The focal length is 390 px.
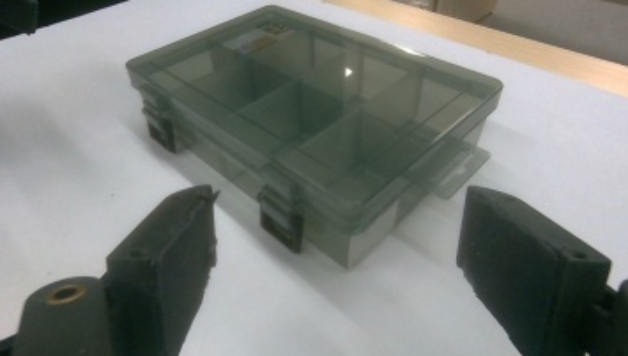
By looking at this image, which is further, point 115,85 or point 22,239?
point 115,85

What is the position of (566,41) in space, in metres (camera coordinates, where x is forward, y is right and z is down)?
(1.806, 1.167, -0.629)

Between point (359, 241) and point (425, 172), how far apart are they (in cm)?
4.5

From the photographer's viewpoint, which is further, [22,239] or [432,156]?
[22,239]

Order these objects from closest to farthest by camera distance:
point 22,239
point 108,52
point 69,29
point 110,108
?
point 22,239
point 110,108
point 108,52
point 69,29

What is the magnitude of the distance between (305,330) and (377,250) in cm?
5.6

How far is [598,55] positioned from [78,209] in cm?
210.2

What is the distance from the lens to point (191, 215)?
0.084 metres

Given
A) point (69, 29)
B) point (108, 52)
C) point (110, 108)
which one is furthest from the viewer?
point (69, 29)

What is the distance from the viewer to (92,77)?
33.7 centimetres

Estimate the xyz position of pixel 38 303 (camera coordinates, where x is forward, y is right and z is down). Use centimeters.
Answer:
(6.0, -4.4, 2.0)

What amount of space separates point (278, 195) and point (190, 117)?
77 mm

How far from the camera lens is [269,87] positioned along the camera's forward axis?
26.2 cm

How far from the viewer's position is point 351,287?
7.21 inches

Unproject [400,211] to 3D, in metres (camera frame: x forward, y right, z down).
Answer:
(0.201, 0.045, 0.018)

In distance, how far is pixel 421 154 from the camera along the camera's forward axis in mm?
180

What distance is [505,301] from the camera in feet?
0.272

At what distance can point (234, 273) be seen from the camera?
0.190 meters

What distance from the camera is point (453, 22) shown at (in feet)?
1.462

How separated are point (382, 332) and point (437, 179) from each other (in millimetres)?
74

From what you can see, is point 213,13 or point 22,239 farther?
point 213,13

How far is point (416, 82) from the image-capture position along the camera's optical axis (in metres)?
0.231

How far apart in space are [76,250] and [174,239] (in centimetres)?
16.5
